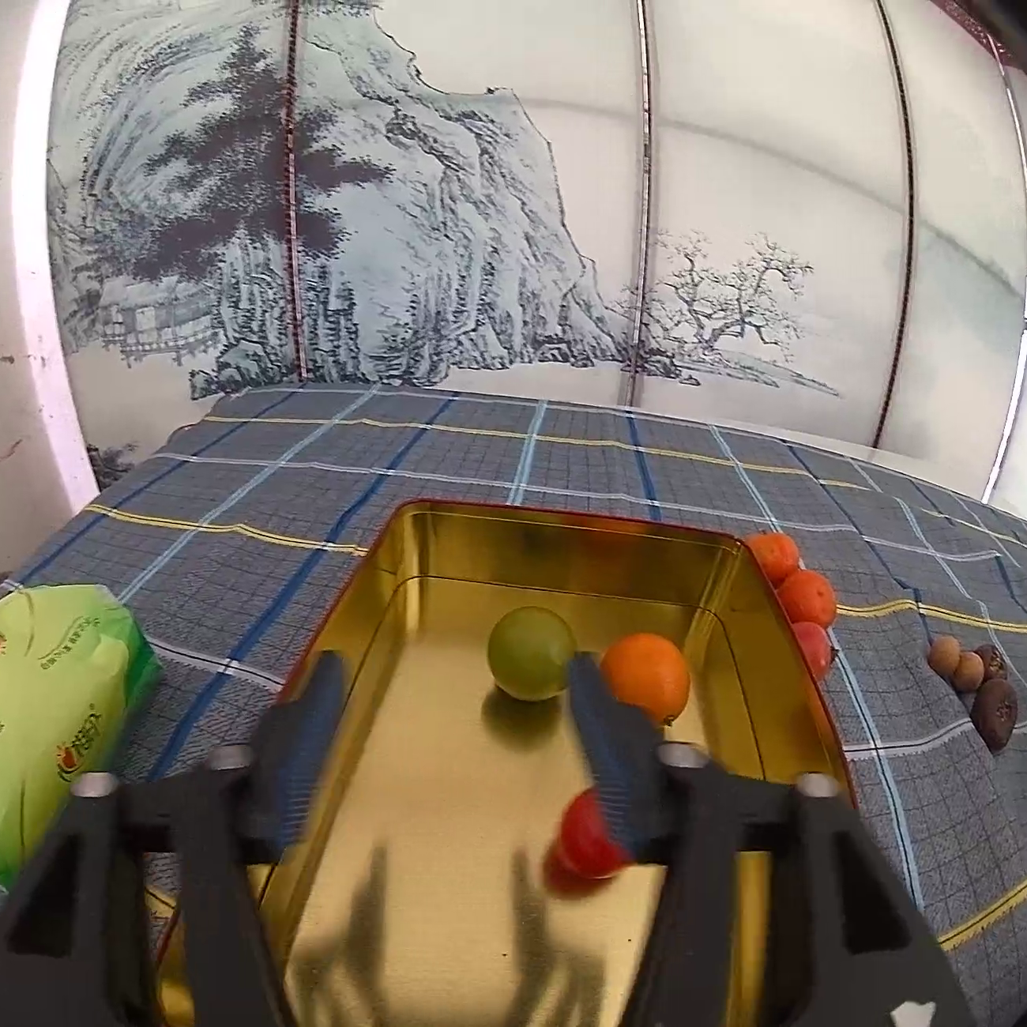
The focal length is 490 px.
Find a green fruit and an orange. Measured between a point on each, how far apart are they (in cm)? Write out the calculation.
Green fruit: at (532, 643), depth ≈ 17.7 cm
Orange: at (647, 671), depth ≈ 16.6 cm
Gap across the image ≈ 4.4 cm
Depth gap = 17.7 − 16.6 = 1.1 cm
Straight-line distance = √(gap across the image² + depth gap²) = √(4.4² + 1.1²) = 4.5 cm
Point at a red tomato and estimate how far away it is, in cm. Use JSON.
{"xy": [814, 640], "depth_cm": 18.0}
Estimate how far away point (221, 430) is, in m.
0.478
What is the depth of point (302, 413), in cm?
51.4
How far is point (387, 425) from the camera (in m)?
0.474
